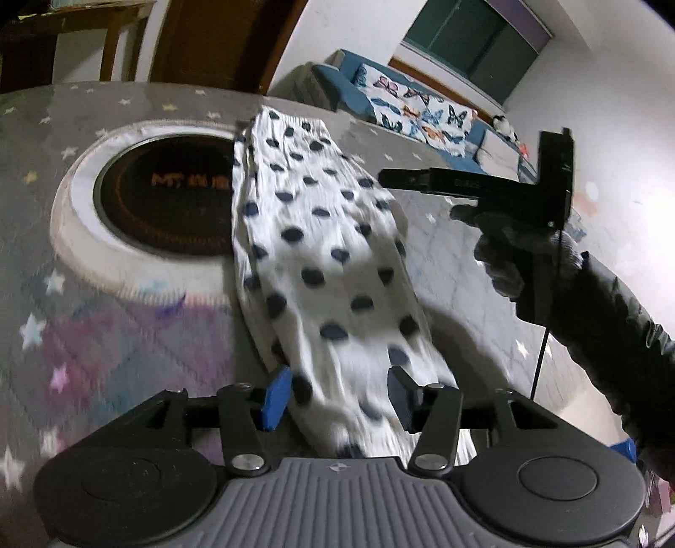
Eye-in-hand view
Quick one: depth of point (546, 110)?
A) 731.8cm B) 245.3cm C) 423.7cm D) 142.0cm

B

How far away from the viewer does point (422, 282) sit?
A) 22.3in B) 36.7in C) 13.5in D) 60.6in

C

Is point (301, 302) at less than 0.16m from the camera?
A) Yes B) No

B

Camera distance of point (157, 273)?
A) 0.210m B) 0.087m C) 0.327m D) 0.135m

A

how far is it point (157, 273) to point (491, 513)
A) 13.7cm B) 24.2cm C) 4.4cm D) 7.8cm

B

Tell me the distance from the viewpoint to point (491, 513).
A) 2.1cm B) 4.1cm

B

